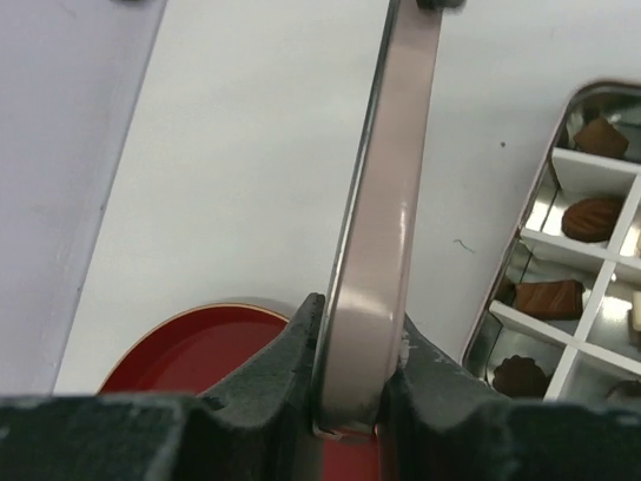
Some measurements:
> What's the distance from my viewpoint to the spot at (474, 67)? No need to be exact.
36cm
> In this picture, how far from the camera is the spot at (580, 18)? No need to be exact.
33cm
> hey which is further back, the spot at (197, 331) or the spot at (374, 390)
The spot at (197, 331)
